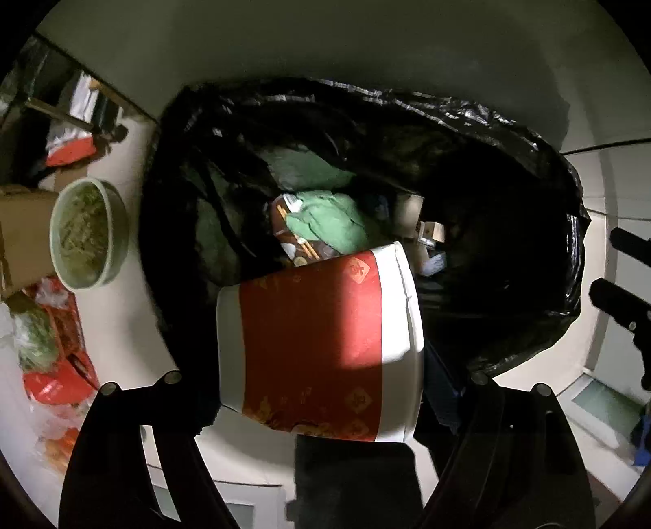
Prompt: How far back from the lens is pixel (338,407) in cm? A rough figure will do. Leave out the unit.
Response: 8

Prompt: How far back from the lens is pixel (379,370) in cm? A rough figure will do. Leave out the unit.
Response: 8

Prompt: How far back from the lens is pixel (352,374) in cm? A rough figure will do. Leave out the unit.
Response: 8

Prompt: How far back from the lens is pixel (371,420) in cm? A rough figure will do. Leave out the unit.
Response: 8

